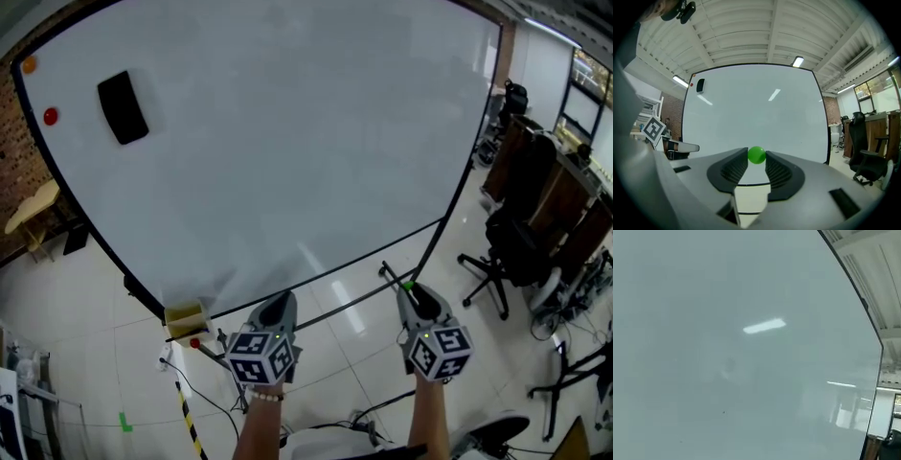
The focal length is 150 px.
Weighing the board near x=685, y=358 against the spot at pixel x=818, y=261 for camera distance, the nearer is the board near x=685, y=358.
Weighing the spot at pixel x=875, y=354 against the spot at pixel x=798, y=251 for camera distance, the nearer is the spot at pixel x=798, y=251.
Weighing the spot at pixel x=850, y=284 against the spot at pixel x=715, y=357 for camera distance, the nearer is the spot at pixel x=715, y=357.
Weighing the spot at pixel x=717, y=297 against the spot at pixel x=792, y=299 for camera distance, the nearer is the spot at pixel x=717, y=297.
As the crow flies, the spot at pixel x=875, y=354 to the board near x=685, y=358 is 0.873 meters.
